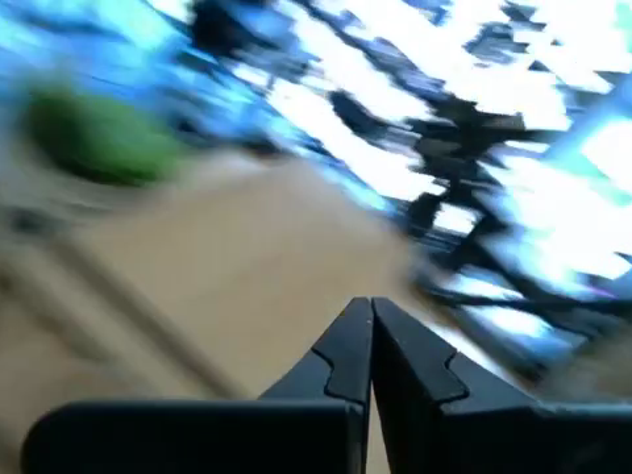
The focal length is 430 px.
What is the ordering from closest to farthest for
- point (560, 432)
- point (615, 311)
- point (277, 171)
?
point (560, 432)
point (277, 171)
point (615, 311)

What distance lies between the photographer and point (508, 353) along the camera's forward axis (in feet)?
2.687

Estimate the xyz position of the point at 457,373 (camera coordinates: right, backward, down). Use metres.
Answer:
(0.022, -0.065, 0.021)

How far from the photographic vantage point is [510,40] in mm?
1164

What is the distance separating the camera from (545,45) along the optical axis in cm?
113.4

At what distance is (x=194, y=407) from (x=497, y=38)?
1.373m

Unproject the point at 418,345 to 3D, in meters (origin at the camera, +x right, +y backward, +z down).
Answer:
(0.018, -0.076, 0.019)

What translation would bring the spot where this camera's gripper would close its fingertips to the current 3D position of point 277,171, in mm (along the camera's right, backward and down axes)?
(-54, -348, -90)

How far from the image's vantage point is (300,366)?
0.069 meters

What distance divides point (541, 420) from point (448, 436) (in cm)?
2.1

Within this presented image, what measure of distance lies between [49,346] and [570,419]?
39.2cm

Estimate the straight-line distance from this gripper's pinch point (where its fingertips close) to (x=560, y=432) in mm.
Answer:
76

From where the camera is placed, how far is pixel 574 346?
786 millimetres

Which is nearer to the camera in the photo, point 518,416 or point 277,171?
point 518,416

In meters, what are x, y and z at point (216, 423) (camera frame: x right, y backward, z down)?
(-0.008, -0.035, 0.015)

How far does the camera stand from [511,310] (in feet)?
2.881

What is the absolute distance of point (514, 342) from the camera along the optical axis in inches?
33.28

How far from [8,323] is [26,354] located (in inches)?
1.22

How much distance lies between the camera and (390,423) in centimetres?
8.3

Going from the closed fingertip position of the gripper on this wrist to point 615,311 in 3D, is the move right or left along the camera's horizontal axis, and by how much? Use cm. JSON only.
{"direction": "right", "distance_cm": 54.1}

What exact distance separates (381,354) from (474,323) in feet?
2.689

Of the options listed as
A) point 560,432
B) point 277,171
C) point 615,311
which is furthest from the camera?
point 615,311

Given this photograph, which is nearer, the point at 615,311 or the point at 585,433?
the point at 585,433

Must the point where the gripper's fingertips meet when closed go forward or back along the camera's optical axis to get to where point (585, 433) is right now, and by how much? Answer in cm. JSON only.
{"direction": "back", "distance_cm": 7.5}

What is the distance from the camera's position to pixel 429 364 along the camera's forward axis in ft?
0.225

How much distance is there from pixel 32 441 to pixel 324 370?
4.0 cm
